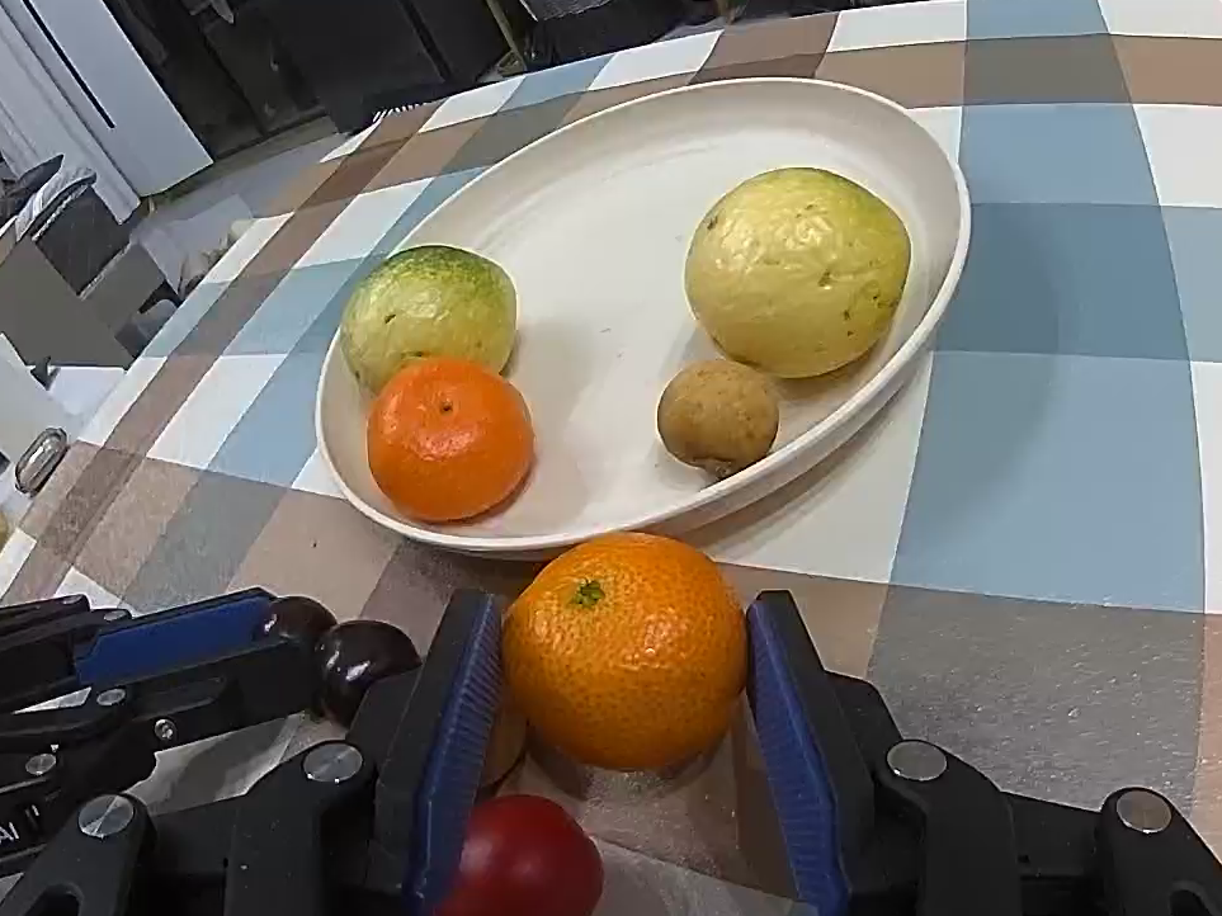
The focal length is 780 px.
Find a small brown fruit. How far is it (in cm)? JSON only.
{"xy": [721, 415], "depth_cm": 15.8}
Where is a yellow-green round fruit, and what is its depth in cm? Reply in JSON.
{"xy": [798, 267], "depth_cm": 15.1}
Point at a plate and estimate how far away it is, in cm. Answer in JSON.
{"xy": [586, 215], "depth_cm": 27.3}
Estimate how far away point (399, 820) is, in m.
0.071
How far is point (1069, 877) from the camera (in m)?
0.062
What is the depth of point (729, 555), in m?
0.163
